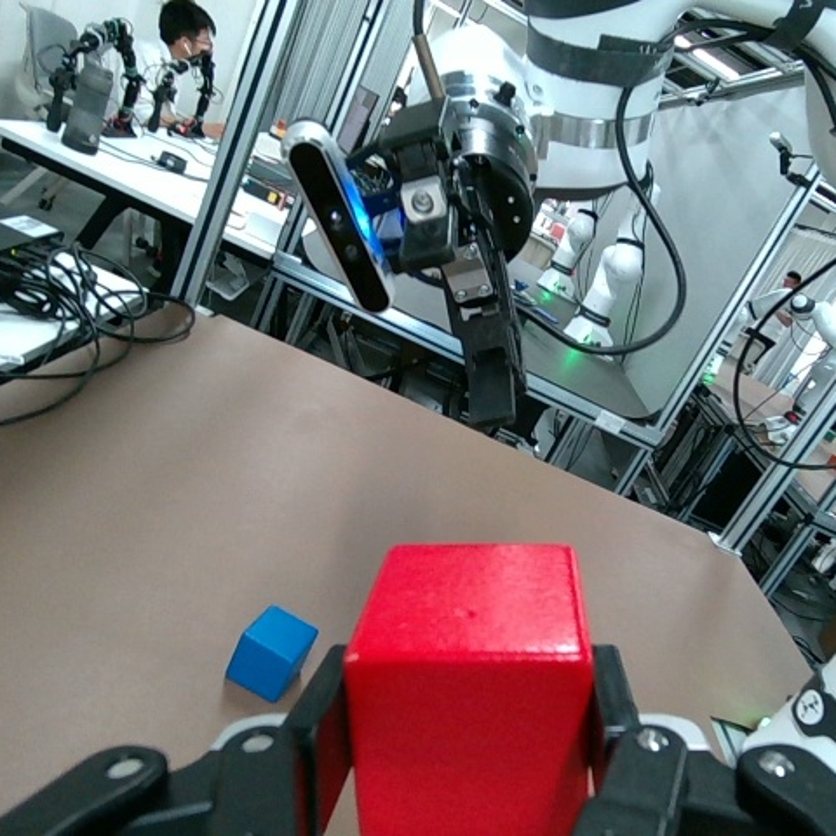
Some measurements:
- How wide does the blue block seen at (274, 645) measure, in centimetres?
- 5cm
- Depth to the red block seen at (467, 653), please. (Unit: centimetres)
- 13cm
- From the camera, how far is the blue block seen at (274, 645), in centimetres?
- 56cm
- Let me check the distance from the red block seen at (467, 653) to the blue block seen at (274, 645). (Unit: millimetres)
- 486mm
